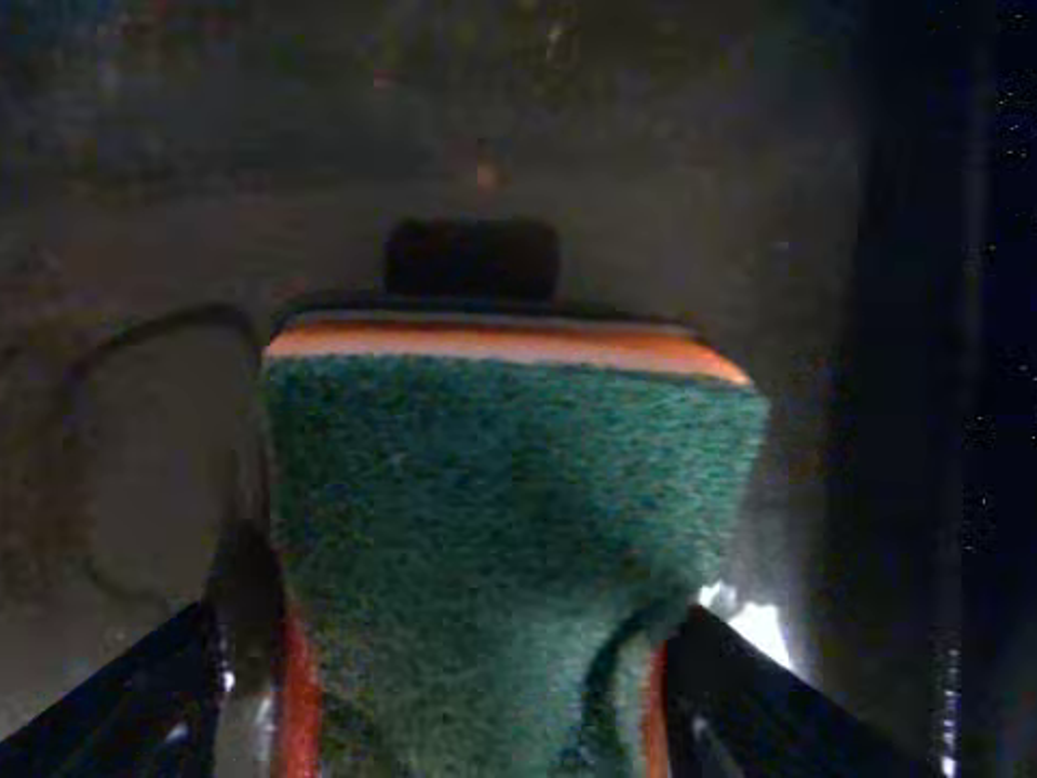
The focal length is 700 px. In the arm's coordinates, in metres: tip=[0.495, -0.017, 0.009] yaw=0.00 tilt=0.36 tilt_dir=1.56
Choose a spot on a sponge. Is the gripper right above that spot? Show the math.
Sponge: at (508, 493)
Spot straight below the gripper: (436, 638)
Error right in the picture ≈ 0.008 m
Error up in the picture ≈ 0.024 m
Picture right, in the arm's axes = (cos(yaw), sin(yaw)) = (cos(0.00), sin(0.00)) = (1.000, 0.000)
Picture up, in the arm's axes = (-sin(yaw), cos(yaw)) = (0.000, 1.000)
Move = error right · picture right + error up · picture up = 0.008 · (1.000, 0.000) + 0.024 · (0.000, 1.000) = (0.008, 0.024) m
Target = tip + move = (0.495, -0.017) + (0.008, 0.024) = (0.503, 0.007) m
Length of the move = √(0.008² + 0.024²) = 0.025 m
Lined up (within 0.02 m)? 0.025 ≥ 0.02, so no
